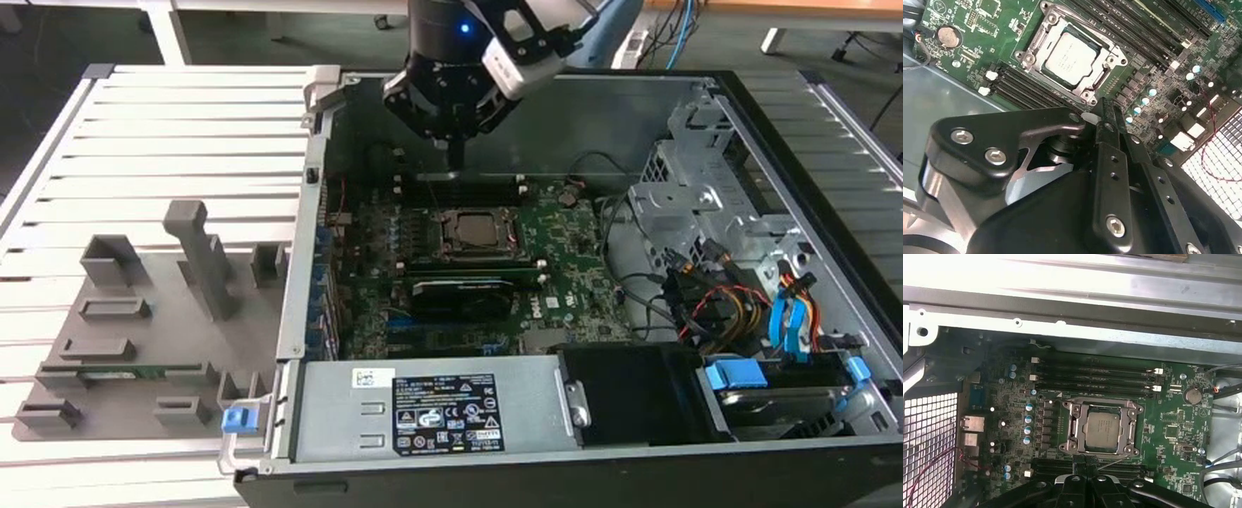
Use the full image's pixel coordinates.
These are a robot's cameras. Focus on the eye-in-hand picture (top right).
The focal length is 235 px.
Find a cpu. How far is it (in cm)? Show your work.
Location: (1071, 58)
Endpoints: (1054, 48), (1090, 71)
Size in pixels = √((1090 - 1054)² + (71 - 48)²) = 43 px
Physical size ≈ 4.4 cm
Distance = focal length × physical size / size in pixels = 235 × 4.4 / 43 = 24.0 cm
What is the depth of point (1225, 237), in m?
0.081
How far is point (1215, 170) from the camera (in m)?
0.223
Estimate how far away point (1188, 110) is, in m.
0.275
